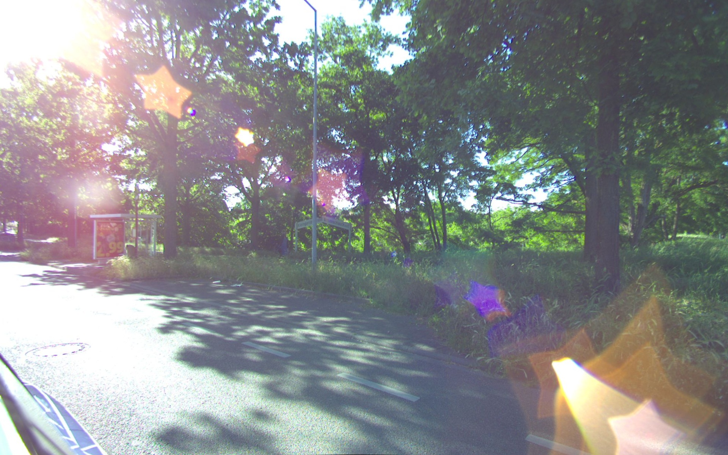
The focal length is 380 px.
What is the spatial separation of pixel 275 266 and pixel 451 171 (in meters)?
15.1

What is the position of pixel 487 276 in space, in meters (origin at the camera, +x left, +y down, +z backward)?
(-2.25, 0.85, -6.56)

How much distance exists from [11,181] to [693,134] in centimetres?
4669

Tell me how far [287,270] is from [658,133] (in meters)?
9.59

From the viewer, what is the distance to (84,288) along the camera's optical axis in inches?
434

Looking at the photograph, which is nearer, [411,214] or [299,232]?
[411,214]

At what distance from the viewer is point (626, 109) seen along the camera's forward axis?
4.71m

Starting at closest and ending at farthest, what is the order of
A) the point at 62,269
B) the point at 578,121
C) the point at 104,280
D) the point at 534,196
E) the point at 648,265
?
1. the point at 578,121
2. the point at 648,265
3. the point at 104,280
4. the point at 62,269
5. the point at 534,196

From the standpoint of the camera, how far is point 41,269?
17.9 m

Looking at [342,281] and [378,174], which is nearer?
[342,281]

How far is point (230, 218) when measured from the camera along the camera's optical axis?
3584cm

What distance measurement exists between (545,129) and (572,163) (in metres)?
14.5

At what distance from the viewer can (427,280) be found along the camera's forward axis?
7975mm

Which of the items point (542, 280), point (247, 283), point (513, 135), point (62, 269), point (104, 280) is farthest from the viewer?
point (62, 269)

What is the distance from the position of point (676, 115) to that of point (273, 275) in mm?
9495

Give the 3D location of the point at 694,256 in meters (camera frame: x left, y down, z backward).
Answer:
(-9.73, 0.84, -10.96)

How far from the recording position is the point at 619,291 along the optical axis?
5.13m

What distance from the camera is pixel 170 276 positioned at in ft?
42.4

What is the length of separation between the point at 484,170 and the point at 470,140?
12594mm

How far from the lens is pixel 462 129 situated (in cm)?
466

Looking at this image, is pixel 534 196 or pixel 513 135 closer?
pixel 513 135

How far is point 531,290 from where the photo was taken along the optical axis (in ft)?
18.6

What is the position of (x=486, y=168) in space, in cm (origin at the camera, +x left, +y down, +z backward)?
(-826, -361, -2434)
